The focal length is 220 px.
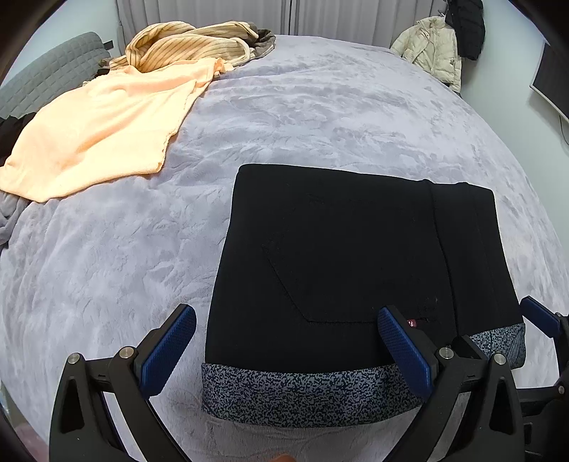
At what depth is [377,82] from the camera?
0.44 meters

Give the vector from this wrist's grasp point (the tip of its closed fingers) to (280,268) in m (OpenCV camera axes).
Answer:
(-0.003, -0.019, 0.006)

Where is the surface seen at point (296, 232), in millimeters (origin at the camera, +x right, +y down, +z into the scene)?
(7, -7, 150)

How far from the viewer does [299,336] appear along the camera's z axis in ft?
0.37

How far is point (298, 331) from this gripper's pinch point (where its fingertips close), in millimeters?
22

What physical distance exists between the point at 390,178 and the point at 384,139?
150mm

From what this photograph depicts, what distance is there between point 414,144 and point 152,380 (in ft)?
1.31

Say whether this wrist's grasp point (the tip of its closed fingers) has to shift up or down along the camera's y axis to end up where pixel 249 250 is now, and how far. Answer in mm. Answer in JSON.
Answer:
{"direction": "up", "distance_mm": 29}

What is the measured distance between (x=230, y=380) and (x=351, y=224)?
5.10 inches

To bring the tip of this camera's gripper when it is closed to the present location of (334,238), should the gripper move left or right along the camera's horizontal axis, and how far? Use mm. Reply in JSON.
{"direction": "right", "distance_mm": 33}

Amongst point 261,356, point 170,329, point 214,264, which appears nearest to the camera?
point 170,329

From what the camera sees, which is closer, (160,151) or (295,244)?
(295,244)

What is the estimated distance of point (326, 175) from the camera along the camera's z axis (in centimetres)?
17.9

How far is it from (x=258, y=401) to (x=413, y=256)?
0.14 meters

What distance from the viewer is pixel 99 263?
185 millimetres

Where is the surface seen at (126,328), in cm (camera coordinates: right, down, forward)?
(-14.7, 7.9, 15.1)

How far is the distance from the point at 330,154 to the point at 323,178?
10.5 cm

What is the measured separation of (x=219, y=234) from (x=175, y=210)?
67 millimetres

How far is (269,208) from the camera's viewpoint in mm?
162

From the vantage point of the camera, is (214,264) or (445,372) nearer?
(445,372)

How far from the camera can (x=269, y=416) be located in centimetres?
9.2

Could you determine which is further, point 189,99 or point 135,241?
point 189,99

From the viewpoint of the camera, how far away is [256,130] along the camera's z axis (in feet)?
0.93

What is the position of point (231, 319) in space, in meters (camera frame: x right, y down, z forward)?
(-0.032, 0.046, 0.122)

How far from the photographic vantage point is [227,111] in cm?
31.1

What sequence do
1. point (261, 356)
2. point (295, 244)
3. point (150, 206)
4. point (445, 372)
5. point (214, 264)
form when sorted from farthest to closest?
point (150, 206) → point (214, 264) → point (295, 244) → point (261, 356) → point (445, 372)

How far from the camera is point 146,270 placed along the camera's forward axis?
0.18 meters
